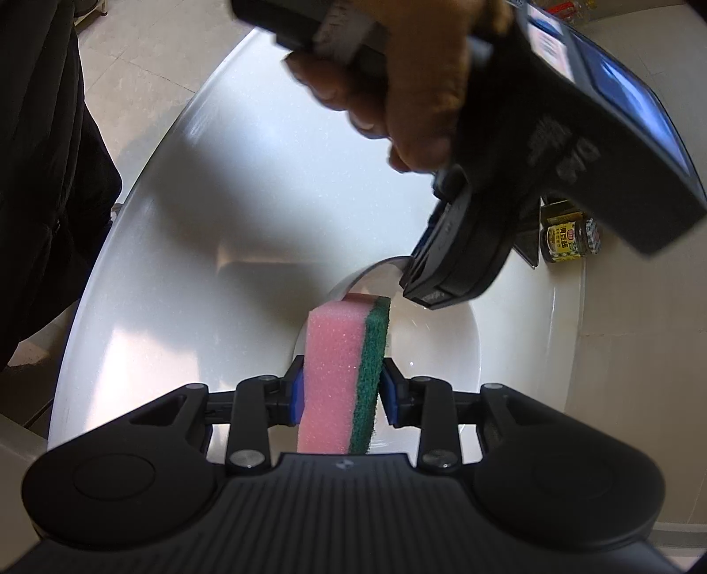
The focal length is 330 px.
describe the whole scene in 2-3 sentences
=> A black gripper in the foreground has a pink sponge with a green scouring side between its jaws, above a round white bowl on a shiny white surface. A hand at the top grips a black handheld device with a lit screen, and a small jar with a yellow label sits near the wall on the right. Someone in dark clothing is partly visible on the left, with a tiled floor behind.
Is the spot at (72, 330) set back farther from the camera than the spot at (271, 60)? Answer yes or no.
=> no
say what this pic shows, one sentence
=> A black gripper holds a pink and green sponge over a glossy white surface with a white bowl on it, while a person's hand holds another black handheld device nearby.
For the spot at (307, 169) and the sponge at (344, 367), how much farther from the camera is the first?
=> 15.1 centimeters
